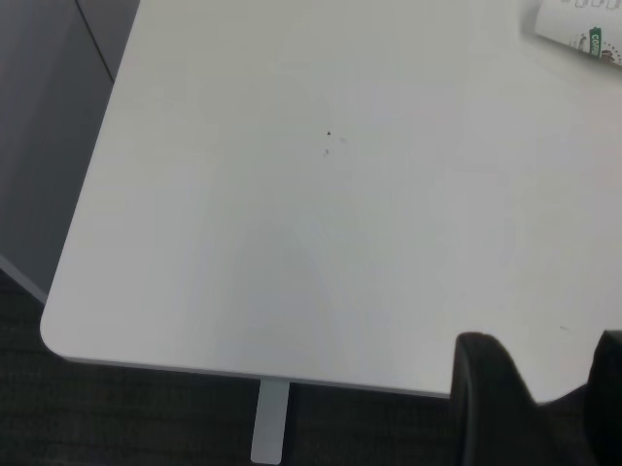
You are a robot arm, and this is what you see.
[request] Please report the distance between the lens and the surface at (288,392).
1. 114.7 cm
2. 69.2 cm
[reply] 1. 114.7 cm
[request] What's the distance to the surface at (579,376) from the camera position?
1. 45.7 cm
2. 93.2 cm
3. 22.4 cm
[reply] 1. 45.7 cm
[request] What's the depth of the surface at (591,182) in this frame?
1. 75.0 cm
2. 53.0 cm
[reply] 2. 53.0 cm
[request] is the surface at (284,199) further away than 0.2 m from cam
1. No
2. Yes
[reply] 2. Yes
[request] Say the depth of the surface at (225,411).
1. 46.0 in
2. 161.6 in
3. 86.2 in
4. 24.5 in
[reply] 1. 46.0 in
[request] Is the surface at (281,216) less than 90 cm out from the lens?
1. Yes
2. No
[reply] 1. Yes
